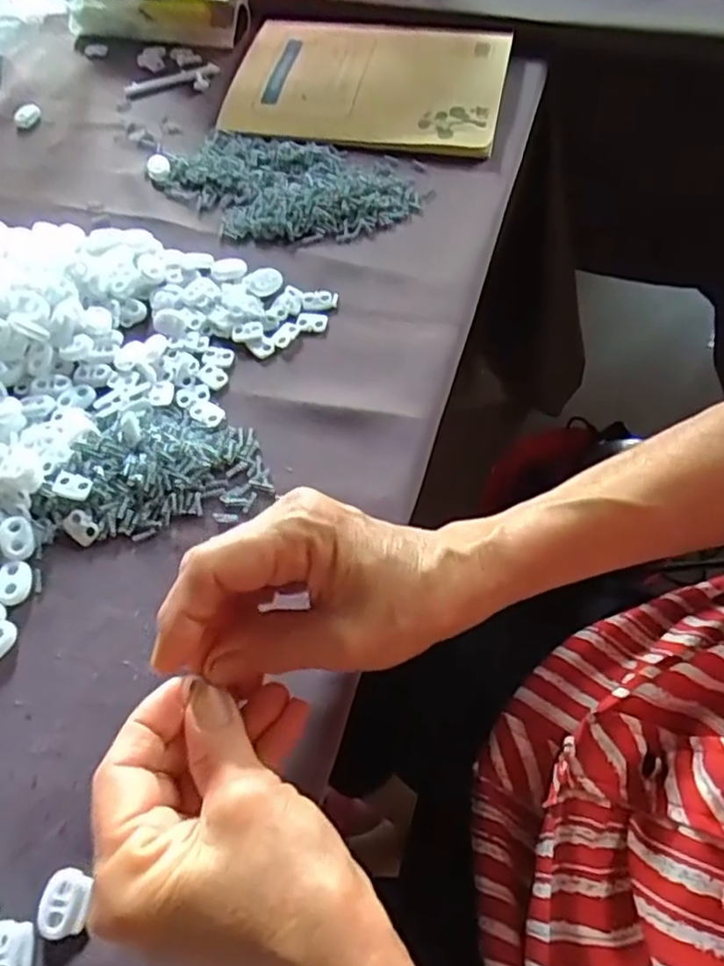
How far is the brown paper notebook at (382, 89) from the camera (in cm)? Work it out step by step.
Opposite edges: (235, 72), (501, 97)
Actual size ≈ 20.2 cm
Size in the image = √((501 − 235)² + (97 − 72)²) = 267 px
Focal length ≈ 690 px
Depth = focal length × actual size / size in the image = 690 × 20.2 / 267 = 52.2 cm
